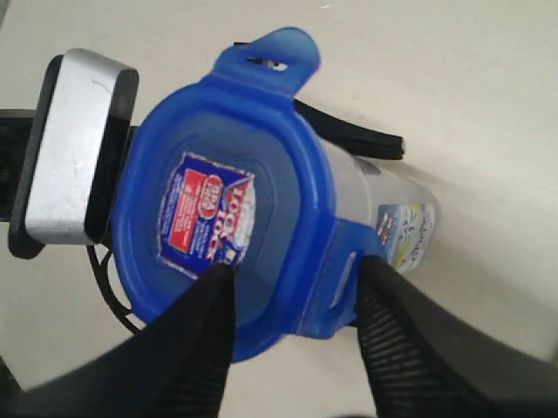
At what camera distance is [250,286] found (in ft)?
0.380

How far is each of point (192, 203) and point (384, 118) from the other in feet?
0.634

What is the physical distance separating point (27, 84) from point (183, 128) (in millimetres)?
441

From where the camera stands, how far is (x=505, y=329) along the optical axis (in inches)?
9.59

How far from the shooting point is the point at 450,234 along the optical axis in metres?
0.261

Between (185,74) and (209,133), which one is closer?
(209,133)

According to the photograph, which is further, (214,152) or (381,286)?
(214,152)

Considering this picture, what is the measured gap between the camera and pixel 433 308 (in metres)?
0.087

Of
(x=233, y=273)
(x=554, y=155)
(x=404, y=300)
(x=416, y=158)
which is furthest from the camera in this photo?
(x=416, y=158)

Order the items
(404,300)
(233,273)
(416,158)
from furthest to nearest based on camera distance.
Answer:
1. (416,158)
2. (233,273)
3. (404,300)

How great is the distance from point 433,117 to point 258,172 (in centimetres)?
19.1

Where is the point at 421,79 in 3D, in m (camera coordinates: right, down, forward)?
(0.092, -0.072, 0.277)

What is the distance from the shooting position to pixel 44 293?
43.9cm

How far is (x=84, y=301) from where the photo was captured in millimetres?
409

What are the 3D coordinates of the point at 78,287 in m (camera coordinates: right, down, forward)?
(-0.192, 0.092, 0.415)

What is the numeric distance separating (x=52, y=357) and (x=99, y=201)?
13.83 inches

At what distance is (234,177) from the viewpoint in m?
0.120

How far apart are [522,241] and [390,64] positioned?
5.38 inches

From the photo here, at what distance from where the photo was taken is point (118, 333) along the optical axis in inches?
15.16

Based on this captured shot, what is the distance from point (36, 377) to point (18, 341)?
0.044 m

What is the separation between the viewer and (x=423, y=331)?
0.077 meters

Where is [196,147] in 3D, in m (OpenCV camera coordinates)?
(-0.024, -0.013, 0.127)
